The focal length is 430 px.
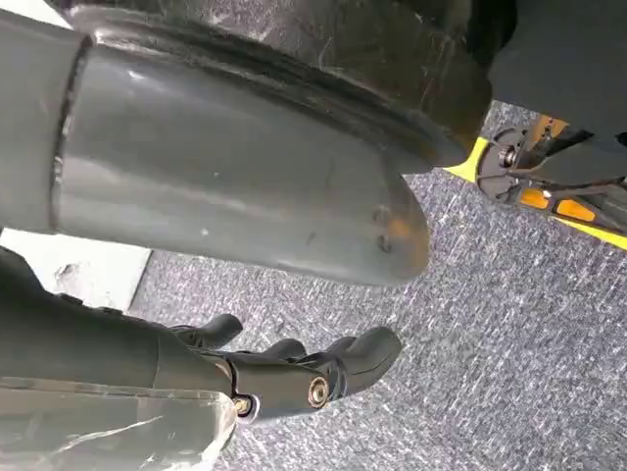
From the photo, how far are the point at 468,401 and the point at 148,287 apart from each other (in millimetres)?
922

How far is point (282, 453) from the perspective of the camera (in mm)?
823

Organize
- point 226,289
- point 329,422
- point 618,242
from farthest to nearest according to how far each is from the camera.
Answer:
point 226,289 > point 329,422 > point 618,242

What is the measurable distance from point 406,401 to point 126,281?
0.871 metres

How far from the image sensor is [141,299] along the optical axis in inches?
48.34

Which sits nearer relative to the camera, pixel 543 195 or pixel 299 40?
pixel 299 40

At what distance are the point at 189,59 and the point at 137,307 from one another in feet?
4.176

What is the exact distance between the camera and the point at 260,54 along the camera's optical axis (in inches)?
3.25

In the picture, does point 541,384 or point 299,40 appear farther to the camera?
point 541,384

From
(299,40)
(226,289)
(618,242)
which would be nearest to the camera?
(299,40)

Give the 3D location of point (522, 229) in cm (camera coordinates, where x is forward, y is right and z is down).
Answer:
(60.3, 28.8, -0.9)

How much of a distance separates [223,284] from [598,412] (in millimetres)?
731

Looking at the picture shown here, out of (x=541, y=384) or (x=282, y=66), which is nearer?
(x=282, y=66)

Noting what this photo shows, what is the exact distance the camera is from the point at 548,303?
0.573 metres

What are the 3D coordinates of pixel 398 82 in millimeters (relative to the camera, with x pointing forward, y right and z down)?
(86, 17, -30)

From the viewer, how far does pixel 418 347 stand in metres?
0.676

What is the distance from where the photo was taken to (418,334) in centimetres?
67.9

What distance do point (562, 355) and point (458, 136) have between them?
1.842 ft

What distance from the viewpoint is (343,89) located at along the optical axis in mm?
87

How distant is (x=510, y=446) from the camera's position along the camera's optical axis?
0.578 meters

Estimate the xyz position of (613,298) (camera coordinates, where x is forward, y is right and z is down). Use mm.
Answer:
(530, 361, 76)

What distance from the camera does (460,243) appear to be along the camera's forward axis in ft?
2.148
